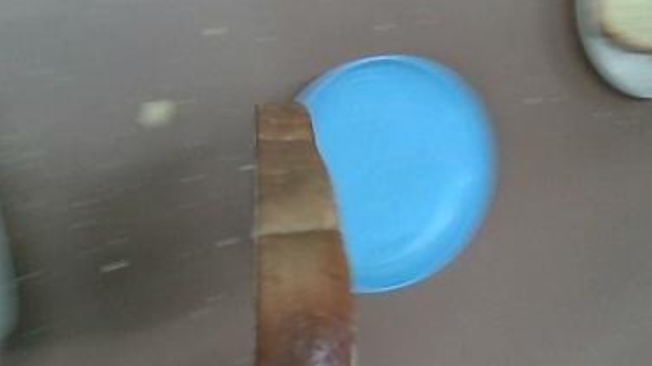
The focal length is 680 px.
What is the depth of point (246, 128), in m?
0.54
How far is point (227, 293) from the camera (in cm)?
56.7
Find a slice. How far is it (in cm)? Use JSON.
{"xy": [637, 16], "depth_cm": 62.6}
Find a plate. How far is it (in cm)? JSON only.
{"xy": [405, 136], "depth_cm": 58.1}
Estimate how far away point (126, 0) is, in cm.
48.2
